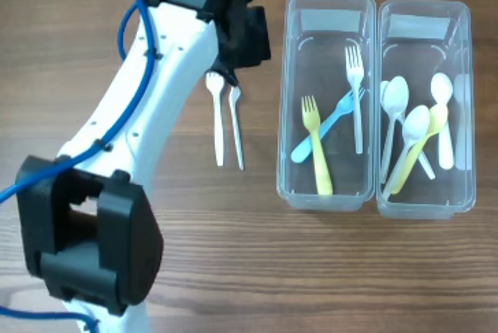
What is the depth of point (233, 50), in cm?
69.5
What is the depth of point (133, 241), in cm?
46.4
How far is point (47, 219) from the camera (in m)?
0.465
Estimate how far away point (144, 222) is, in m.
0.477
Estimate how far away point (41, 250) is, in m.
0.484
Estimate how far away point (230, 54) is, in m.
0.708
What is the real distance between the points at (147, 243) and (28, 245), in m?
0.090
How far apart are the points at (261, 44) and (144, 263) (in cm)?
34.1
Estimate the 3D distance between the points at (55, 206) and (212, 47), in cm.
19.5
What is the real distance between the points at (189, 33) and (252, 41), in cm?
21.7
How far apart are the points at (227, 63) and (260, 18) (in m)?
0.067
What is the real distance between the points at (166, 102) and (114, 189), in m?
0.096
